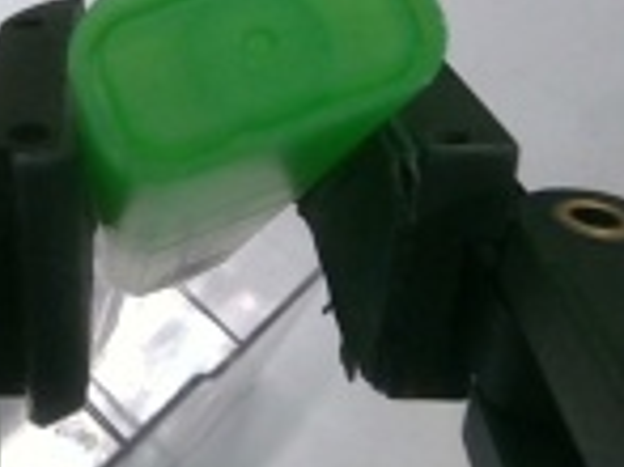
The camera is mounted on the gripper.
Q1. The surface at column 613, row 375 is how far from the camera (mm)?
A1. 68

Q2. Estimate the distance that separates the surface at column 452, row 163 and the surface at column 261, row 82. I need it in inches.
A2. 0.8

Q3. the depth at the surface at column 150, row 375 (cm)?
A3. 28.3

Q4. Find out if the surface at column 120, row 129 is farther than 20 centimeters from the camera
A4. No

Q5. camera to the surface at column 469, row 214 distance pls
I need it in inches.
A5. 3.5

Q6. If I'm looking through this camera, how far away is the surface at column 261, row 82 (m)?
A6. 0.079

